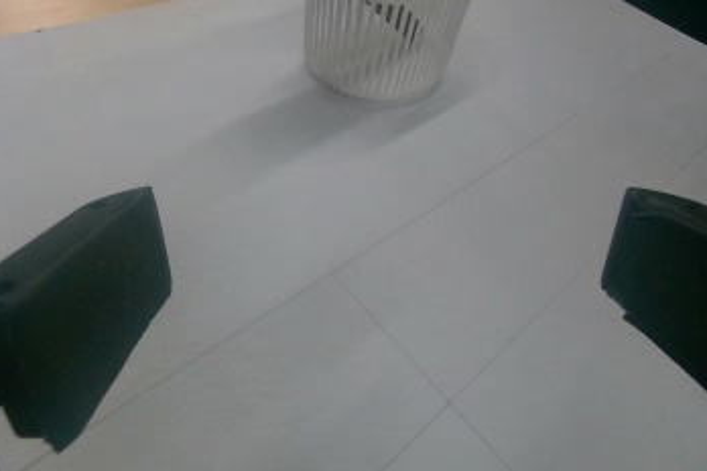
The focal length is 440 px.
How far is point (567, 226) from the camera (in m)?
0.304
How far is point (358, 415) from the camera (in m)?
0.208
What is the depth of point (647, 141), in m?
0.379
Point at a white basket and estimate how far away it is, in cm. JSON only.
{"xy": [376, 43], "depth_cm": 29.8}
